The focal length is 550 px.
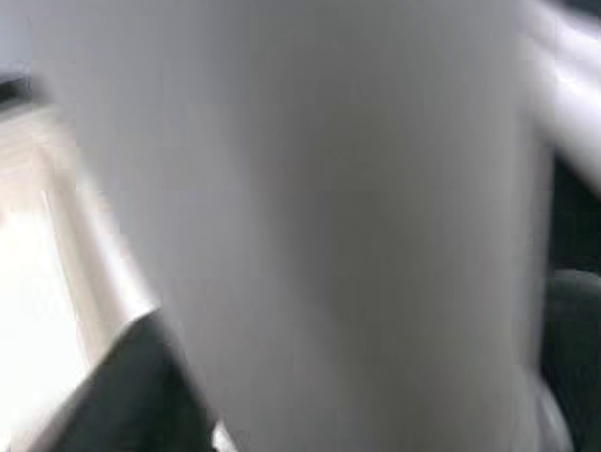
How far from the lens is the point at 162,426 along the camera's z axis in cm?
6.2

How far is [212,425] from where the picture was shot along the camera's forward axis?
0.070 metres

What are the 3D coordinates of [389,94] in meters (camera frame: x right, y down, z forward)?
(0.008, -0.012, 0.049)

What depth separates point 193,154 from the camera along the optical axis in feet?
0.175

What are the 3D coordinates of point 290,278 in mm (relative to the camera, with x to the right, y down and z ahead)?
(-1, 5, 57)

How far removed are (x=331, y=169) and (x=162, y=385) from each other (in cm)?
3.3

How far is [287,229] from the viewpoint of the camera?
54 mm

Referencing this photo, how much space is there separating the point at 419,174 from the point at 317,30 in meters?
0.016

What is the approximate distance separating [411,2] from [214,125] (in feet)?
0.066

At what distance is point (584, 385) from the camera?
63 mm

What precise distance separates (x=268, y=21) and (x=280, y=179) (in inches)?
0.54

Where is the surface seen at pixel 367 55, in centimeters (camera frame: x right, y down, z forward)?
(0.6, -1.5, 4.7)

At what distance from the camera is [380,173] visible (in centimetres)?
5.1

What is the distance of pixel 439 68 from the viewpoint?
4.9cm

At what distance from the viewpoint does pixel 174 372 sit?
0.217ft

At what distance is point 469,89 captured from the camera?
0.052 m

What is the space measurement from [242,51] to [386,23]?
0.012 metres

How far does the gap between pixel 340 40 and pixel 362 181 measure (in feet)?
0.041
